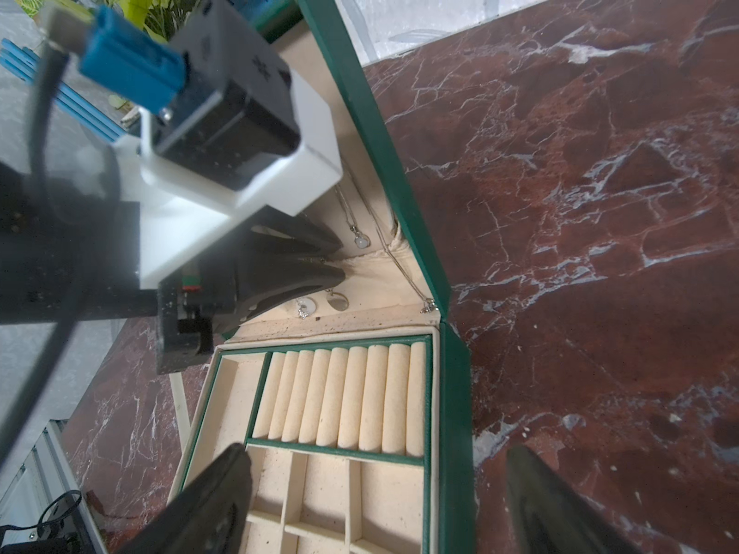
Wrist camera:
<question>For point (360, 41) and the jewelry box at (453, 407), how much farther from the camera is the first (inches)? No need to be exact.</question>
<answer>14 inches</answer>
<question>Distance, point (21, 483) to the jewelry box at (453, 407) (inches)? No need to be exact.</question>
<answer>31 inches</answer>
<question>Is the separation between the desk at (615, 241) and the camera under 7 inches? (yes/no)</question>
<answer>no</answer>
<question>Which one is deeper in the image, point (637, 352) or point (21, 483)?</question>
<answer>point (21, 483)</answer>
